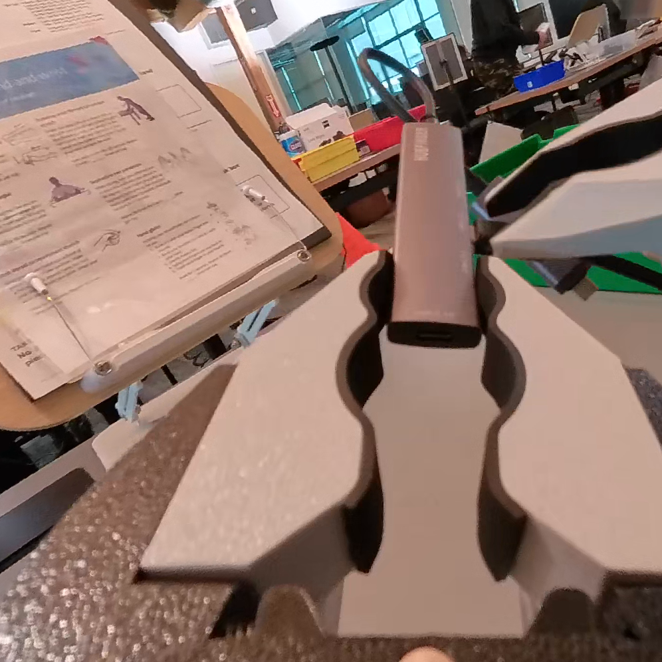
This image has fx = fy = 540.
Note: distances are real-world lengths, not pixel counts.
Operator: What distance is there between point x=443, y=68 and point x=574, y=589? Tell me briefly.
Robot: Estimated: 407.7 centimetres.
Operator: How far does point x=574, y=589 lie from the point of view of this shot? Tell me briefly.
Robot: Estimated at 5.7 centimetres.
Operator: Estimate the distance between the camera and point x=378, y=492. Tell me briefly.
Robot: Looks like 8.4 centimetres.
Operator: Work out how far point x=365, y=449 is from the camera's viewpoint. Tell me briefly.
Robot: Roughly 7.9 centimetres.
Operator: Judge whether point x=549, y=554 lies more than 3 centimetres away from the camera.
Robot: Yes.
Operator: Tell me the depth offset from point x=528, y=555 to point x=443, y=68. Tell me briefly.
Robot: Approximately 353.1 centimetres.
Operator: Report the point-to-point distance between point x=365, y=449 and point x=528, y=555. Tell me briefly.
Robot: Best guess: 2.7 centimetres.
